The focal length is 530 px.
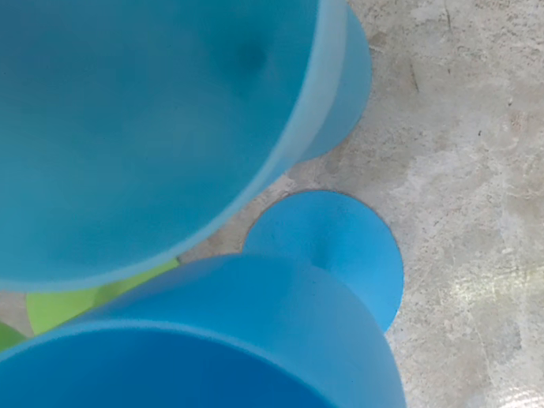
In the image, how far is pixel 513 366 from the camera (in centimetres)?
23.2

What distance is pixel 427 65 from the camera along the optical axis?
0.224m

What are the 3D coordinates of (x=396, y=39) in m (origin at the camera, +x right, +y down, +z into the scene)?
(0.054, -0.067, 0.226)

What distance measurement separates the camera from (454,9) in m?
0.218

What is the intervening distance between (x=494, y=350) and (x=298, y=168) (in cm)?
12.2

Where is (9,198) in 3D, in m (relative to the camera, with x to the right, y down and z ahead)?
(-0.040, -0.001, 0.102)

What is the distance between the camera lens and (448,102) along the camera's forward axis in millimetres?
224

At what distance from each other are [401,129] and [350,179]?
31mm

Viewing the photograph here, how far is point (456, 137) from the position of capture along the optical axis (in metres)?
0.225

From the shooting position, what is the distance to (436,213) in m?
0.232

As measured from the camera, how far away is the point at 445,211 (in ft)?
0.756

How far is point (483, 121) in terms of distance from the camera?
221 millimetres

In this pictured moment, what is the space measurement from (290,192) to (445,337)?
9.6 cm

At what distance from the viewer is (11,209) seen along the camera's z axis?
9.9 cm

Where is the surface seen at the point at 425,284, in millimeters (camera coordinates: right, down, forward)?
(71, 35, 237)
